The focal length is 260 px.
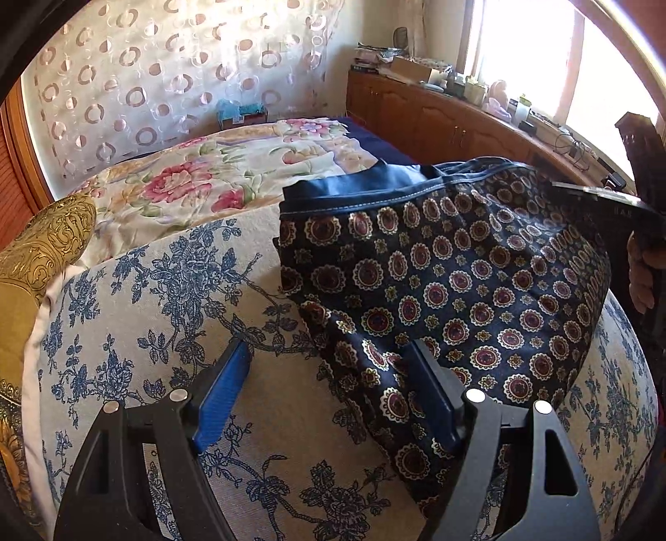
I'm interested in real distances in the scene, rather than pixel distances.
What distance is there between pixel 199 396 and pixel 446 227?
0.507ft

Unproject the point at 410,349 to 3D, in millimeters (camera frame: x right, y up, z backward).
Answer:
(34, -28, -99)

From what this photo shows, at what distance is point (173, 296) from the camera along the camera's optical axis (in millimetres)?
135

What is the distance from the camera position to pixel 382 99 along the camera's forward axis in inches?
53.90

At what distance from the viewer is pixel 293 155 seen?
0.80 meters

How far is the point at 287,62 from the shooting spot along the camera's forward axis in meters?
1.24

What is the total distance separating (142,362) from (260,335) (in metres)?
0.07

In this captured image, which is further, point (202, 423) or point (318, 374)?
point (318, 374)

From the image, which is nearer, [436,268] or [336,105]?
[436,268]

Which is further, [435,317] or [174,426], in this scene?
[435,317]

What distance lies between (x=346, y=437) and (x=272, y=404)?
0.118 ft

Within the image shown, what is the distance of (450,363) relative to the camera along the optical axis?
11.1cm

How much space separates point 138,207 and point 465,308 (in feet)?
2.61

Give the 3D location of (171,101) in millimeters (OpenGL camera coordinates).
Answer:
(-959, 1115, -1092)

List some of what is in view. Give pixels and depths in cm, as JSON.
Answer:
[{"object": "blue-floral pillow", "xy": [137, 325], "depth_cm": 12.0}]

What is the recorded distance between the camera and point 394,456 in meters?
0.08

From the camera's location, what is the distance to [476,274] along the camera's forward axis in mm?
139

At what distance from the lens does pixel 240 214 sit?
0.18 metres
